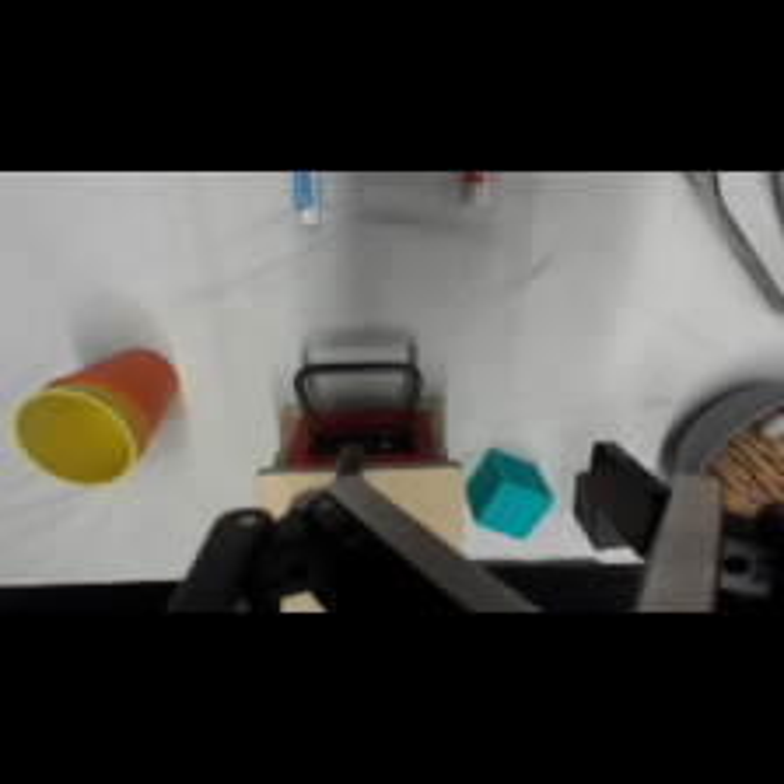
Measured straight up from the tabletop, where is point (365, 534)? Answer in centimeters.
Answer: ~29.6 cm
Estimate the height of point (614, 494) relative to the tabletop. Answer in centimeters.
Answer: ~26.4 cm
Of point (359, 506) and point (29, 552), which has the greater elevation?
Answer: point (359, 506)
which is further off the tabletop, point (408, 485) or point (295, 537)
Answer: point (295, 537)
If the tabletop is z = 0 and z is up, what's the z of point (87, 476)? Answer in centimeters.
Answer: ~9.8 cm
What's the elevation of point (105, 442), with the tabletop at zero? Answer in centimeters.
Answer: ~6.3 cm
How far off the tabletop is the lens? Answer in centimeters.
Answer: ~36.6 cm
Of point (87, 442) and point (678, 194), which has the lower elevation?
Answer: point (678, 194)
